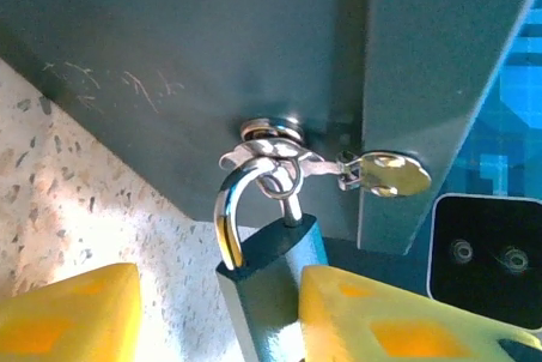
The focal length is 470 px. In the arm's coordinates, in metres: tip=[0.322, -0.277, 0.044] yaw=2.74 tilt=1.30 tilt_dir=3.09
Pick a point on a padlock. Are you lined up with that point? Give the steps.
Padlock: pixel (261, 270)
Spot straight below the gripper: (217, 288)
Offset right in the picture ≈ 0.002 m
Offset up in the picture ≈ 0.004 m
Picture right, in the arm's axes = (cos(yaw), sin(yaw)) = (cos(2.74), sin(2.74)) = (-0.920, 0.391)
Picture up, in the arm's axes = (-sin(yaw), cos(yaw)) = (-0.391, -0.920)
Move = offset right × picture right + offset up × picture up = 0.002 × (-0.920, 0.391) + 0.004 × (-0.391, -0.920) = (-0.003, -0.003) m
New position = tip + move = (0.322, -0.277) + (-0.003, -0.003) = (0.319, -0.280) m
Length of the move = √((-0.003)² + (-0.003)²) = 0.004 m
Lined up (within 0.02 m)? 0.004 < 0.02, so yes
